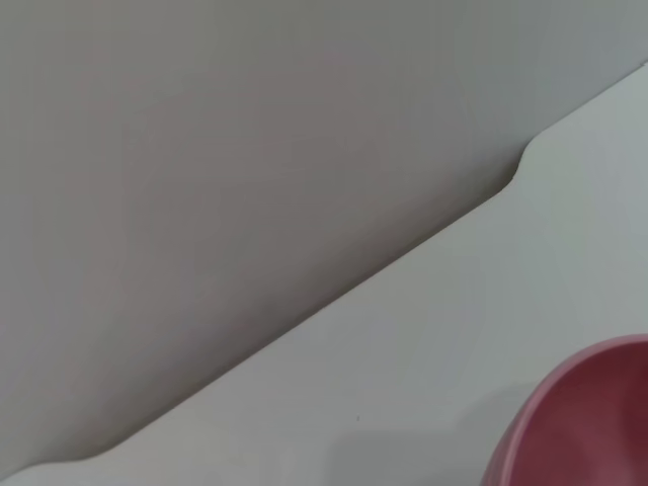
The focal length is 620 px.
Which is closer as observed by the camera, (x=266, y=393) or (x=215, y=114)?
(x=215, y=114)

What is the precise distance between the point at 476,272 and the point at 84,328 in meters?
0.229

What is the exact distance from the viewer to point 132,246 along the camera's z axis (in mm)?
315

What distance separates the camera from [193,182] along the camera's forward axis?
313mm

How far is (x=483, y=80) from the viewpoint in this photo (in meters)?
0.389

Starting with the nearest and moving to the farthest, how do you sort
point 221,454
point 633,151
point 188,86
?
1. point 188,86
2. point 221,454
3. point 633,151

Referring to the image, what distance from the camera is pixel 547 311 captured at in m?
0.352

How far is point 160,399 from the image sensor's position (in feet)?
1.300

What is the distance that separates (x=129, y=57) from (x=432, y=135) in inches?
7.97

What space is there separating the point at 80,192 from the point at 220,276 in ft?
0.339

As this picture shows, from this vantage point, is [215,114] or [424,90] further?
[424,90]

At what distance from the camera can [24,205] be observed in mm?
271

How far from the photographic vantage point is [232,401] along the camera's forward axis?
0.363 meters

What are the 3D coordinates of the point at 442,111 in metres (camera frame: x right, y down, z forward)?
(0.078, -0.083, 0.385)

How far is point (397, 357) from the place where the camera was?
35.5 centimetres

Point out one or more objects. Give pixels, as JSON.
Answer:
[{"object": "bowl", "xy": [582, 416]}]

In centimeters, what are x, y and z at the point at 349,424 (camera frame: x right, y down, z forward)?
(1.8, 9.7, 33.5)

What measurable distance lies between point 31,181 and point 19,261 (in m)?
0.042
